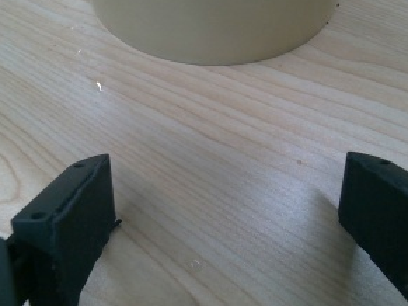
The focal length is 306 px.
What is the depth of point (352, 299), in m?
0.091
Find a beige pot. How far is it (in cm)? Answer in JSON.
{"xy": [213, 16], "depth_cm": 11.4}
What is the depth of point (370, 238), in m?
0.077
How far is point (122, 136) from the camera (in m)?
0.118
